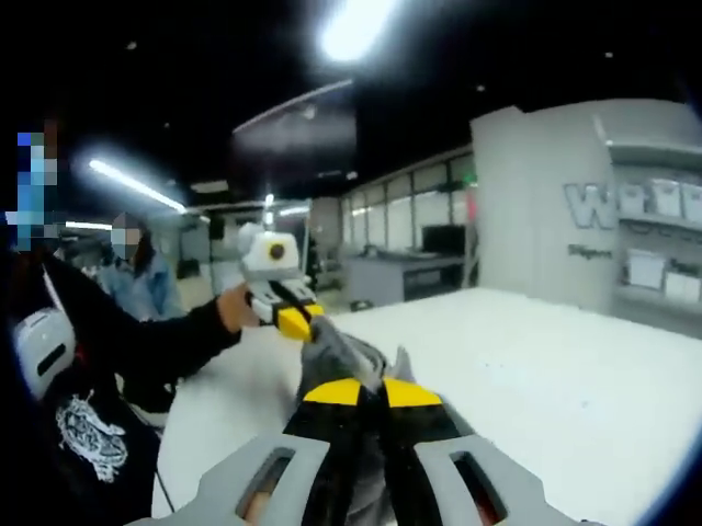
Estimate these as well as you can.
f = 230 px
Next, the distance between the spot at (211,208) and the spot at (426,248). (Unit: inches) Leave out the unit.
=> 174.2
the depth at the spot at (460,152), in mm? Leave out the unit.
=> 3274
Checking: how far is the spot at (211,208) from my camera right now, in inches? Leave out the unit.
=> 154.1
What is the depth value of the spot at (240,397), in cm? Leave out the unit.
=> 32.0
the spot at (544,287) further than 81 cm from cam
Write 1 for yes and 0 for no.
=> 1
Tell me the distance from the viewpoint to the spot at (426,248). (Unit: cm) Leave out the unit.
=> 410.6
